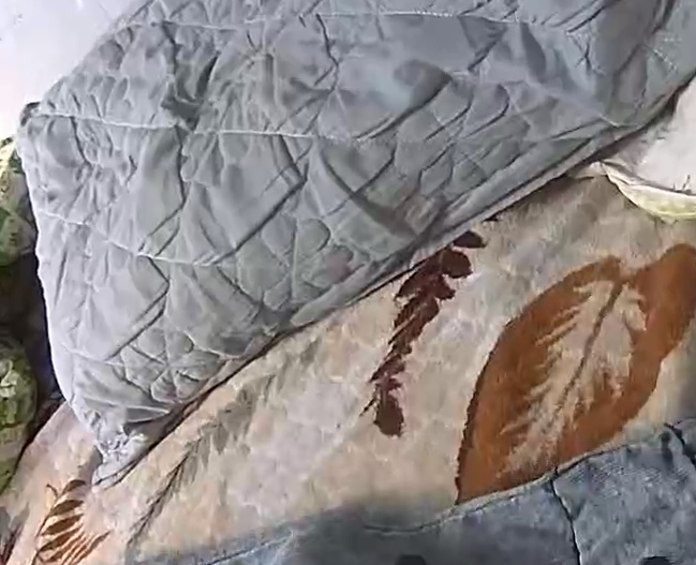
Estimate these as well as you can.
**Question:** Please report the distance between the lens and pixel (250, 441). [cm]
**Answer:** Around 42.6 centimetres

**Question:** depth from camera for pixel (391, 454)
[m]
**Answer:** Around 0.331 metres

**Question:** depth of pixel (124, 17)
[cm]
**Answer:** Around 55.6 centimetres

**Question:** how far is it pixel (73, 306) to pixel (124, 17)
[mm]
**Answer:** Around 261 millimetres

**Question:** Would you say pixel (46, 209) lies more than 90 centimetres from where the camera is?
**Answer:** No

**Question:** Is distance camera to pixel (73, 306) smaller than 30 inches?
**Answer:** Yes

